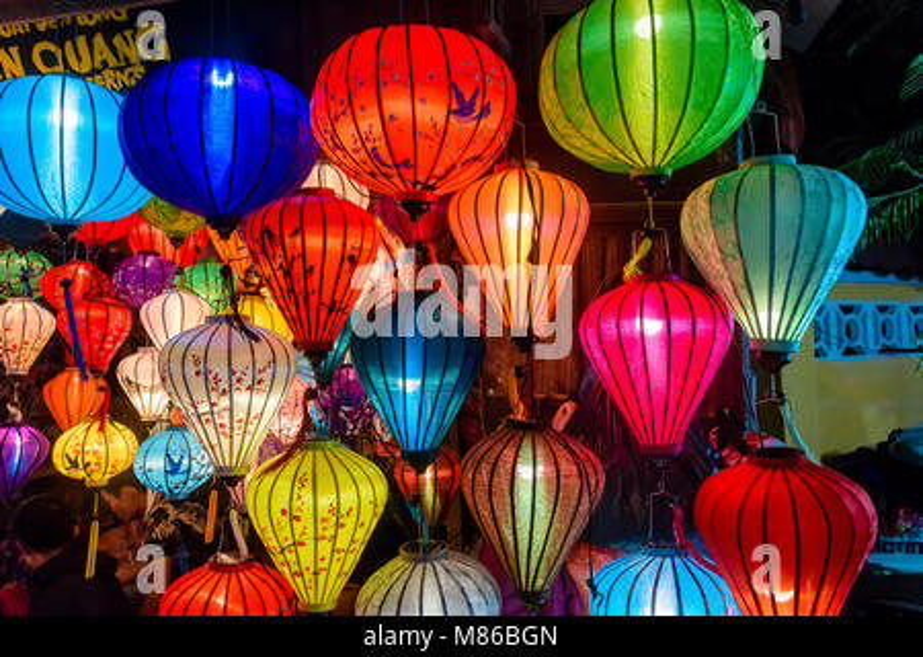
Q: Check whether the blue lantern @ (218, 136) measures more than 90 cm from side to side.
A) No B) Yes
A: A)
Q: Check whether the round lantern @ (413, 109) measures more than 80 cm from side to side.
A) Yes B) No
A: B)
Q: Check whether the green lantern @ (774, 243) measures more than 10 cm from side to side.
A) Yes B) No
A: A)
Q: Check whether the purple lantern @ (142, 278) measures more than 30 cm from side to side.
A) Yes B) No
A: B)
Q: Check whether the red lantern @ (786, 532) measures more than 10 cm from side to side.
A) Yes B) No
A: A)
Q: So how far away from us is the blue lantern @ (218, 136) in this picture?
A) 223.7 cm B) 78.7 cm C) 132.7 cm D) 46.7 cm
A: C)
